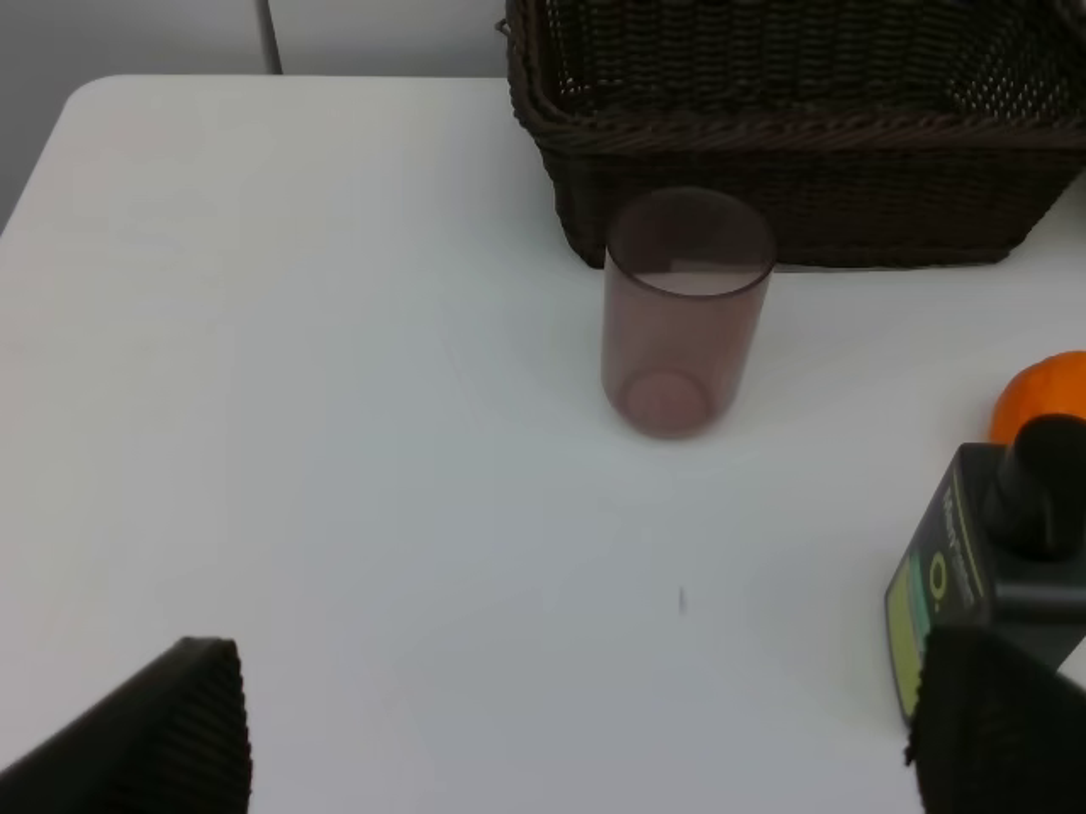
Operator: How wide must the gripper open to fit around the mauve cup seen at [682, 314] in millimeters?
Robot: The mauve cup seen at [682, 314]: about 62 mm.
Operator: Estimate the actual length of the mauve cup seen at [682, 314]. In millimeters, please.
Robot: Somewhere around 110 mm.
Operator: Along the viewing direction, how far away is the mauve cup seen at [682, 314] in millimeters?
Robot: 399 mm or so.
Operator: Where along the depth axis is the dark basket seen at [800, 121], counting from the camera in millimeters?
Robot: The dark basket seen at [800, 121] sits about 460 mm away.
